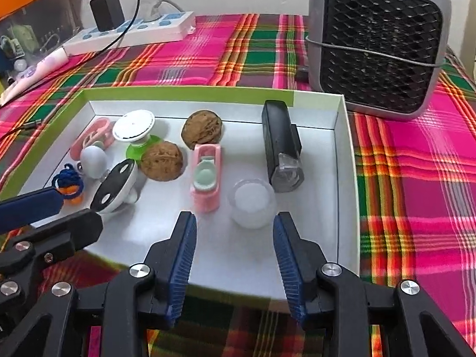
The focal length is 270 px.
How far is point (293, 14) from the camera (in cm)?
47.7
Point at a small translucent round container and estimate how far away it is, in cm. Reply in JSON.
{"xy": [252, 198], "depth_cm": 16.1}
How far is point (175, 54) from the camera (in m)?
0.341
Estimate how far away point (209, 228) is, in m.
0.160
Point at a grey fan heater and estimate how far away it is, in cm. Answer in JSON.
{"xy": [380, 18], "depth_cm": 15.3}
